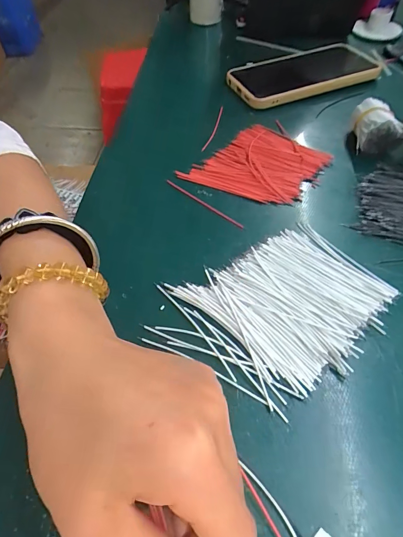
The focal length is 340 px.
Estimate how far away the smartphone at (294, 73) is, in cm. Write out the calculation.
Edges: (233, 91), (371, 57)
Real size parallel to the image plane ≈ 17.2 cm
Apparent size = √((371 − 233)² + (91 − 57)²) = 142 px
Depth = focal length × real size / apparent size = 340 × 17.2 / 142 = 41.2 cm
